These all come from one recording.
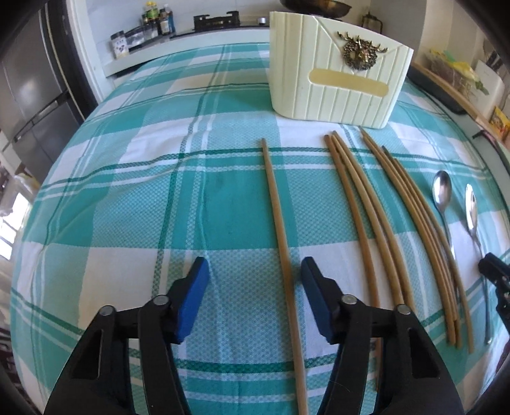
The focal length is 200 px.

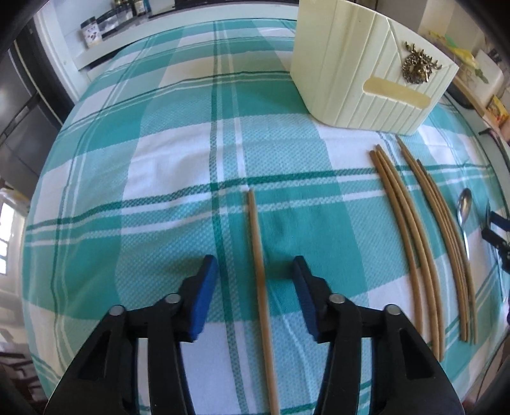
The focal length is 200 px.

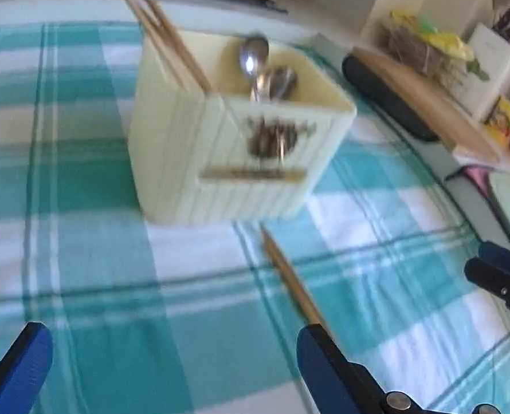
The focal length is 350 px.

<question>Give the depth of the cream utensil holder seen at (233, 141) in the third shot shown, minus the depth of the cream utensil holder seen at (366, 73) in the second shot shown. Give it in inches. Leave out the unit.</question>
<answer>5.1</answer>
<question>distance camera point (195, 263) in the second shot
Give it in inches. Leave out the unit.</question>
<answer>4.7</answer>
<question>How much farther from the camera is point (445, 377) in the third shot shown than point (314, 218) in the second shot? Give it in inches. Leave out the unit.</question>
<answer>5.8</answer>
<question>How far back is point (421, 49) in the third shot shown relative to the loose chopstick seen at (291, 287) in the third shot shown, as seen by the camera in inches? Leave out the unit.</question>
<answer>19.7</answer>
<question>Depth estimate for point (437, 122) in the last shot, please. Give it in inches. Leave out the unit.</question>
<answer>20.2</answer>
